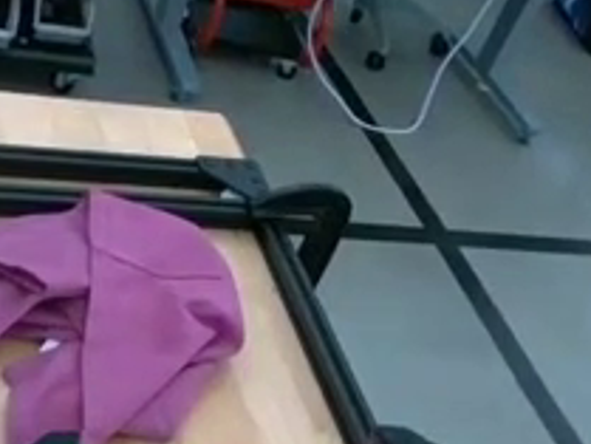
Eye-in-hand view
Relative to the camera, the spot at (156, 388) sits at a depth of 0.594 m.
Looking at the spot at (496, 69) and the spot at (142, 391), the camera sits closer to the spot at (142, 391).
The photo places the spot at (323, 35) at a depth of 3.120 m.
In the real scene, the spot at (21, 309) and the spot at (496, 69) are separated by 3.066 m, point to point.
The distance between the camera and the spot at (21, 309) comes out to 0.597 m.
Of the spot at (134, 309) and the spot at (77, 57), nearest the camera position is the spot at (134, 309).
